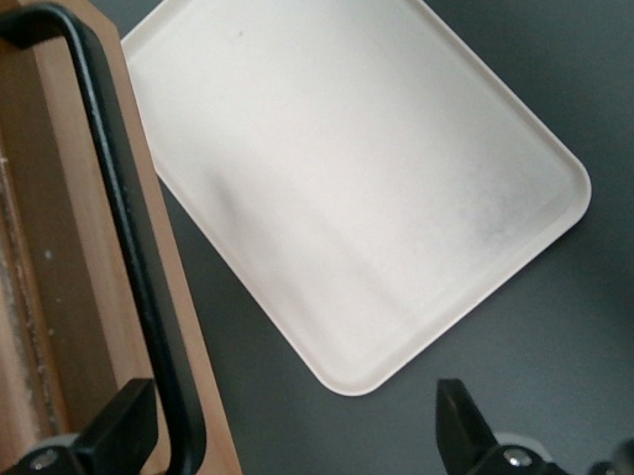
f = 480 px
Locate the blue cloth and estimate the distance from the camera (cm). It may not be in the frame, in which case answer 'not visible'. not visible
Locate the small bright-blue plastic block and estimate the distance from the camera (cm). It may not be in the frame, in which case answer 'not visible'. not visible
